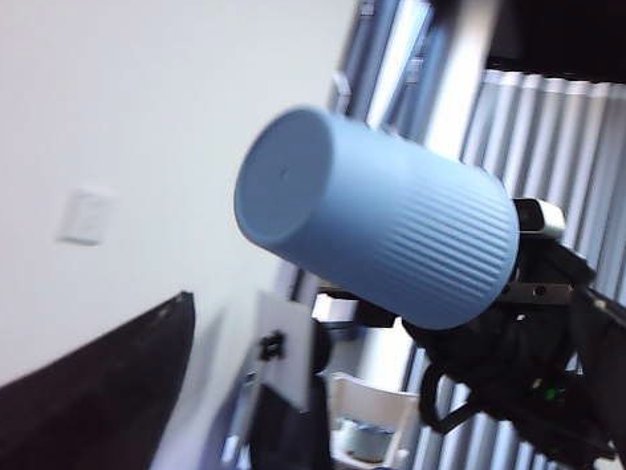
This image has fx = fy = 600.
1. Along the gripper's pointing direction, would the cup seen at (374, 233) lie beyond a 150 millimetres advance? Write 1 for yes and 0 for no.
0
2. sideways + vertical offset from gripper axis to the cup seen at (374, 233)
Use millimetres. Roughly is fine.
Left 4 millimetres / down 29 millimetres.
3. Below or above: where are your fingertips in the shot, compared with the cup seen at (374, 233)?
Below.
